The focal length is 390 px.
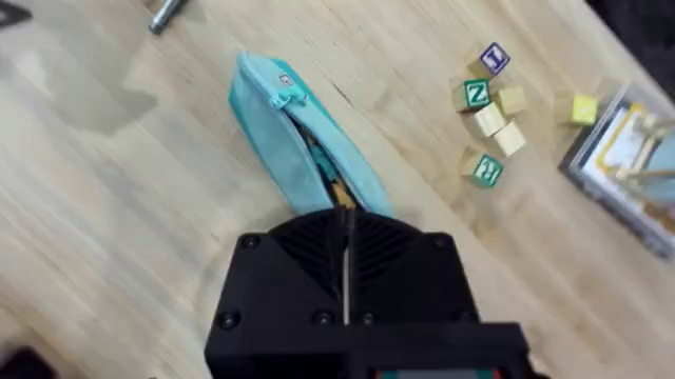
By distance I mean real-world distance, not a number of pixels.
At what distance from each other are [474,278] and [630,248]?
0.215 meters

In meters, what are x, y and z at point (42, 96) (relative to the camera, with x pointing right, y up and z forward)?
(-0.305, 0.089, 0.393)

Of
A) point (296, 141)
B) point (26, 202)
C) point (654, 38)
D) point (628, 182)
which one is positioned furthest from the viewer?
point (654, 38)

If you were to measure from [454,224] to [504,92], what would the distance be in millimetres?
163

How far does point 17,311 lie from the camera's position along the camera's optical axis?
380mm

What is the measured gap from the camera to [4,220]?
382 mm

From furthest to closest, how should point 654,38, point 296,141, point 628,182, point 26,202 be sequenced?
1. point 654,38
2. point 628,182
3. point 26,202
4. point 296,141

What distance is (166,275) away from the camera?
1.323 ft

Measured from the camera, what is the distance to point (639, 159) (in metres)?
0.445

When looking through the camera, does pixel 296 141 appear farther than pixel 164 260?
No

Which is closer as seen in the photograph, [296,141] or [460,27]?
[296,141]

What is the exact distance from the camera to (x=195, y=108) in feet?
1.362

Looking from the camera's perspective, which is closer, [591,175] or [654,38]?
[591,175]

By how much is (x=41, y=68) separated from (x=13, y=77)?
0.090ft

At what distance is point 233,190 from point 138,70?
161mm

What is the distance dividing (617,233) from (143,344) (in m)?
0.570

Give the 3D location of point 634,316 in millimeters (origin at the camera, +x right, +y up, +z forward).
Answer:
(370, -169, 488)

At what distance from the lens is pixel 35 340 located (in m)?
0.382

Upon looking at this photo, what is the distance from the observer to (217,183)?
1.363 feet

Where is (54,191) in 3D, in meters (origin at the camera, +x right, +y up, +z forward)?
(-0.291, -0.007, 0.390)

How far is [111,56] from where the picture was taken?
1.328 feet

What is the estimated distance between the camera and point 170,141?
41.0 cm

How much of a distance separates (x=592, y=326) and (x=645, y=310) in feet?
0.260
